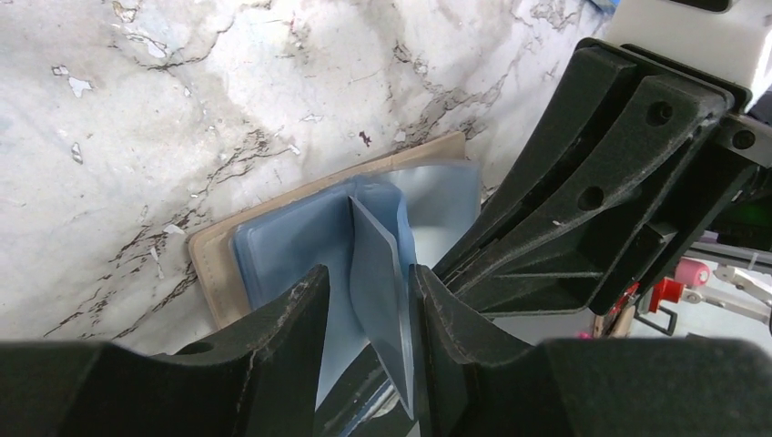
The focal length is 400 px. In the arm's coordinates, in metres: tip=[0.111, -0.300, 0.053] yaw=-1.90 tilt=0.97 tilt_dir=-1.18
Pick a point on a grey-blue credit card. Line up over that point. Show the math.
Grey-blue credit card: pixel (377, 263)
Going straight down, the gripper lands at: (317, 252)
Offset right in the picture ≈ 0.010 m
Offset up in the picture ≈ -0.001 m
Picture right, in the arm's axes = (cos(yaw), sin(yaw)) = (cos(-1.90), sin(-1.90)) = (-0.323, -0.946)
Picture up, in the arm's axes = (-sin(yaw), cos(yaw)) = (0.946, -0.323)
Move = offset right * picture right + offset up * picture up = 0.010 * (-0.323, -0.946) + (-0.001) * (0.946, -0.323) = (-0.004, -0.009) m
Target = tip + move = (0.111, -0.300) + (-0.004, -0.009) = (0.107, -0.309) m
Length of the move = sqrt((-0.004)^2 + (-0.009)^2) = 0.010 m
Already lined up (within 0.02 m)? 0.010 < 0.02, so yes
